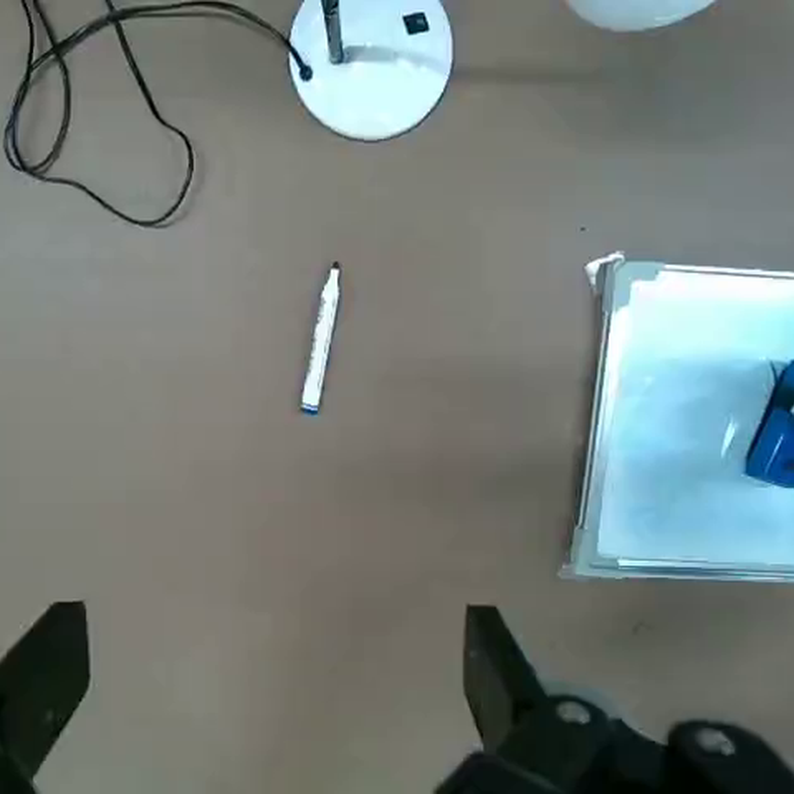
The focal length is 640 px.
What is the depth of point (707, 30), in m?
0.548
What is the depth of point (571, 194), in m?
0.567
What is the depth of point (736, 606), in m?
0.630
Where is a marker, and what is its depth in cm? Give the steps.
Position in the image: (331, 293)
Endpoints: (308, 413), (336, 263)
Apparent size = sqrt((336 - 308)^2 + (413 - 263)^2) = 153 px
True size ≈ 13.6 cm
Distance from the camera = focal length * true size / apparent size = 640 * 13.6 / 153 = 56.9 cm
